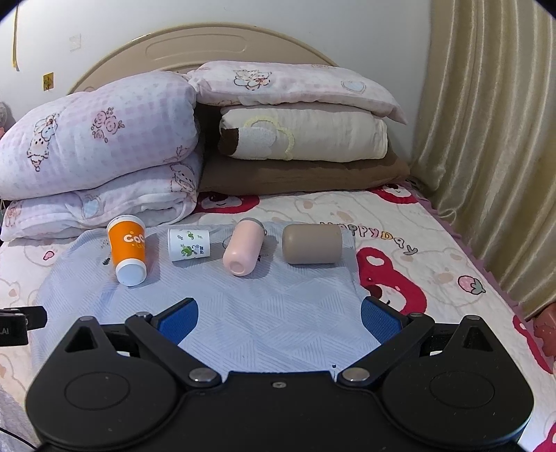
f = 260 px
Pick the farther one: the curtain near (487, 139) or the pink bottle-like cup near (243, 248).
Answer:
When the curtain near (487, 139) and the pink bottle-like cup near (243, 248) are compared by camera distance, the farther is the curtain.
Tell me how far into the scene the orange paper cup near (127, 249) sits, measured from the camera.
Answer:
From the lens, the orange paper cup near (127, 249) is about 420 mm away.
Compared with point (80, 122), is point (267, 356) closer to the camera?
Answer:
Yes
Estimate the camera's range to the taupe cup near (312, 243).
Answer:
The estimated depth of the taupe cup near (312, 243) from the camera is 466 mm.
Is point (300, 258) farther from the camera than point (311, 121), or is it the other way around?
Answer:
Comparing point (300, 258) with point (311, 121), the object at greater depth is point (311, 121).
